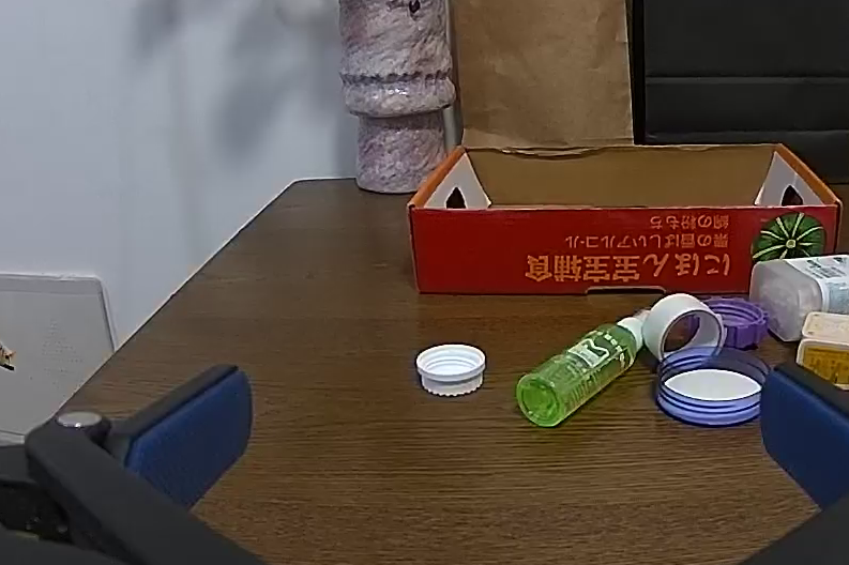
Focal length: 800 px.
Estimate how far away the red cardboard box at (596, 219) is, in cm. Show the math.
Real size ≈ 32.6 cm
Edge pixels: (409, 221), (838, 218)
Size in the image = √((838 − 409)² + (221 − 218)²) = 429 px
Depth = focal length × real size ÷ size in the image = 800 × 32.6 ÷ 429 = 60.8 cm
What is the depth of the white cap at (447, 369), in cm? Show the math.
Real size ≈ 3.9 cm
Edge pixels: (418, 369), (484, 369)
Size in the image = 484 − 418 = 66 px
Depth = focal length × real size ÷ size in the image = 800 × 3.9 ÷ 66 = 47.3 cm
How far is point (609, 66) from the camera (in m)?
0.93
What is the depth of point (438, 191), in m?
0.68
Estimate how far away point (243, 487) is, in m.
0.37
